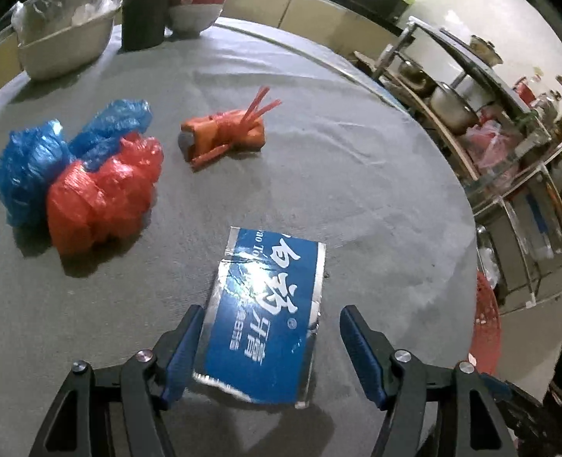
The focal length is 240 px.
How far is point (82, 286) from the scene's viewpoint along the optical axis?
0.105m

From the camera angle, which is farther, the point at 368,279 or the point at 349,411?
the point at 368,279

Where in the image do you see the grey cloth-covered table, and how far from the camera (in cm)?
(369, 198), 23.0 cm

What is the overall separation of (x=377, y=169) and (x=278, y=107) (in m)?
0.136

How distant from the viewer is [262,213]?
6.90 inches

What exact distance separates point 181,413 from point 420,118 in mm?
1282

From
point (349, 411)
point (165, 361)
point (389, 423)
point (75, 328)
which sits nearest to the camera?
point (389, 423)

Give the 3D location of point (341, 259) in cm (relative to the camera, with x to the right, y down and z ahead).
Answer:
(4.8, 2.4, 18.2)

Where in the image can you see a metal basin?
(66, 39)

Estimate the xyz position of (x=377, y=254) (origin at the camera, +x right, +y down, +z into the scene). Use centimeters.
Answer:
(8.6, 2.2, 19.9)

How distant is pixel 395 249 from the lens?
0.691 feet

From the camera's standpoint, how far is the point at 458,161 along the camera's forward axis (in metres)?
0.552

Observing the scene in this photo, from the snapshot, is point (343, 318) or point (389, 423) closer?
point (389, 423)

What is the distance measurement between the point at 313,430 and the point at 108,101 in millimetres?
345

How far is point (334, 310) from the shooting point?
0.160 meters

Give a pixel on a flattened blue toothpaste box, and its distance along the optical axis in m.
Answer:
(262, 314), 0.125 m

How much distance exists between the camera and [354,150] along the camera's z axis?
0.860 feet

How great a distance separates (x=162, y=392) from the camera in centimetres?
5.5

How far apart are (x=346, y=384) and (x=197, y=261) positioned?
133 mm

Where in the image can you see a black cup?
(144, 16)

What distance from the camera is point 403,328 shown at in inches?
6.81
